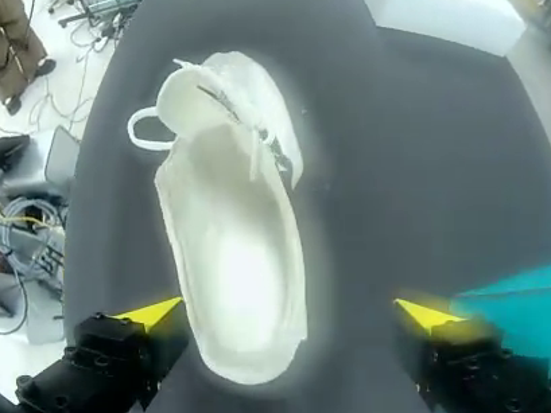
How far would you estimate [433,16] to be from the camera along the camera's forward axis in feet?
1.030

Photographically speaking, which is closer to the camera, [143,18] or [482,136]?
[482,136]

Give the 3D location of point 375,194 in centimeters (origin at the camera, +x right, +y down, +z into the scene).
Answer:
(9.8, -1.2, 27.0)

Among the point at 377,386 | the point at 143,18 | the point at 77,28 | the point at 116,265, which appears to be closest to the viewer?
the point at 377,386

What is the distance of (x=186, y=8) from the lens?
355 mm

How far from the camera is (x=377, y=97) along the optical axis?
1.005 ft

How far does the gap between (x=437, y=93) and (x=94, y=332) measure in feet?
1.355

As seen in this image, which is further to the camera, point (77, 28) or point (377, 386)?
point (77, 28)

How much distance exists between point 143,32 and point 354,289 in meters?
0.443

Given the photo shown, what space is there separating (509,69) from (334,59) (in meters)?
0.376

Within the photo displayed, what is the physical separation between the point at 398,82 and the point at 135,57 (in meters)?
0.356

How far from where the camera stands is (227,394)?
212 millimetres

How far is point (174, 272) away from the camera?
9.56 inches

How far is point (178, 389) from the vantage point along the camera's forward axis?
0.692 feet

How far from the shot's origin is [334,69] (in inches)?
12.47

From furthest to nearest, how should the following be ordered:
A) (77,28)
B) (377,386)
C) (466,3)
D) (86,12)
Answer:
(77,28), (86,12), (466,3), (377,386)

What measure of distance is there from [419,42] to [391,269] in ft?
1.144

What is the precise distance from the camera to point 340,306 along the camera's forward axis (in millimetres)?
239

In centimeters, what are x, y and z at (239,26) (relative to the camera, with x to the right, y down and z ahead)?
(-5.4, -25.1, 33.9)

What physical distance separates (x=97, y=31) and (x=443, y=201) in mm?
2085

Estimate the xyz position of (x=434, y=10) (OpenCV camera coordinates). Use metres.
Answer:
(0.233, -0.296, 0.301)

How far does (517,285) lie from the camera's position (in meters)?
0.167

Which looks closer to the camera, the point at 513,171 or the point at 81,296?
the point at 81,296
